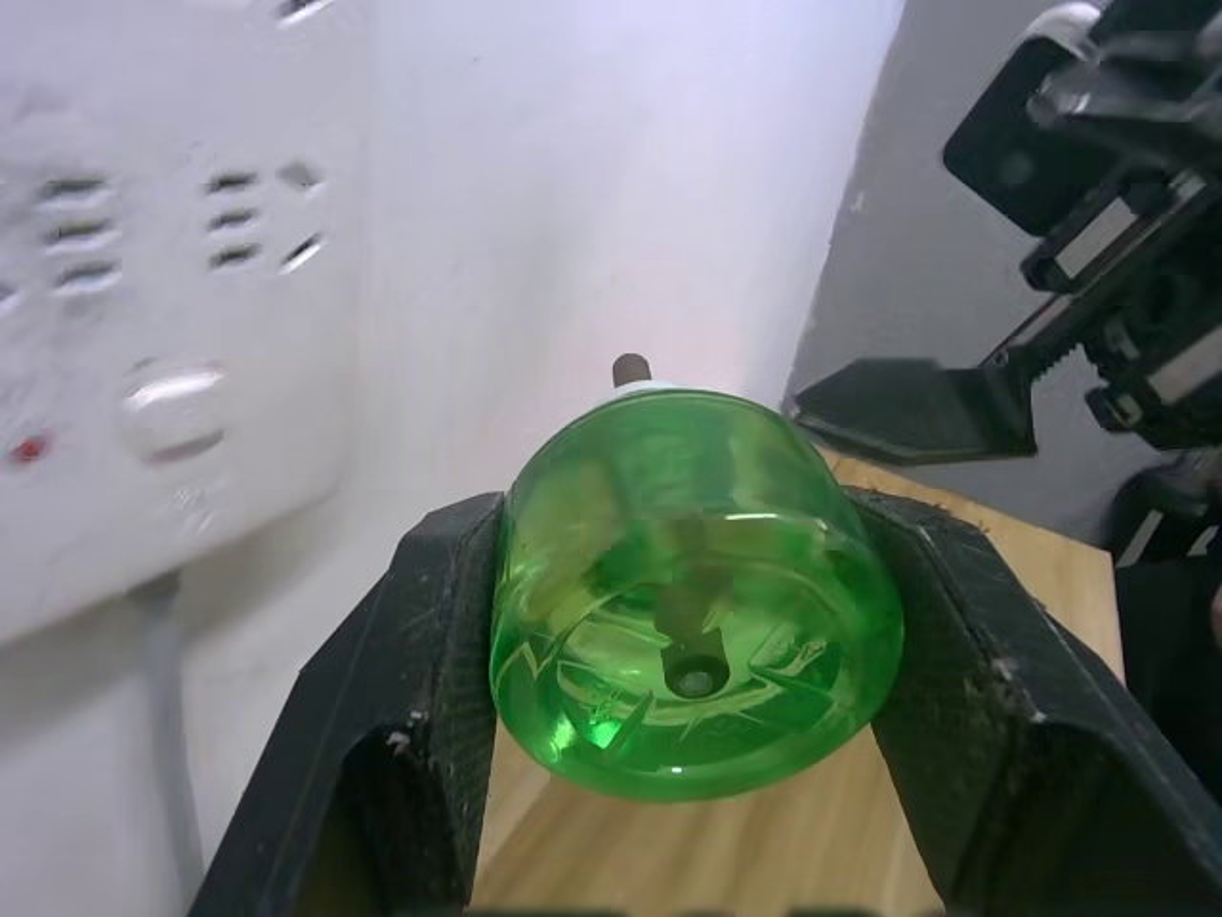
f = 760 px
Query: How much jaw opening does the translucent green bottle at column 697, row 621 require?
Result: About 0.040 meters.
